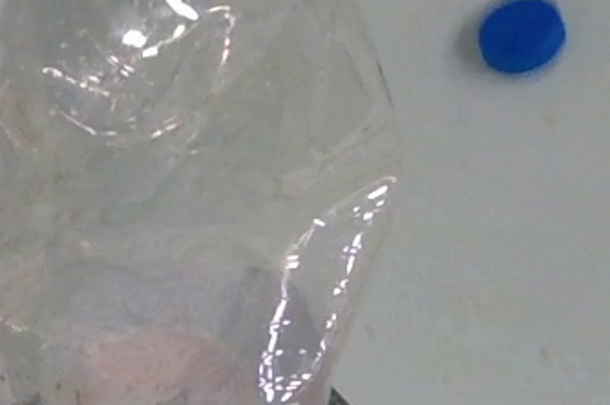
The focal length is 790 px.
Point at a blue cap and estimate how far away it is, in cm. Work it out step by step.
Location: (525, 24)
Opposite edges: (479, 33), (565, 33)
Span in the image = 565 - 479 = 86 px
Physical span ~ 3.0 cm
Distance = focal length * physical span / span in the image = 790 * 3.0 / 86 = 27.6 cm
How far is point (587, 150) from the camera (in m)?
0.28
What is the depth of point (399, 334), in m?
0.29
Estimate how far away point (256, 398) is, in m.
0.10
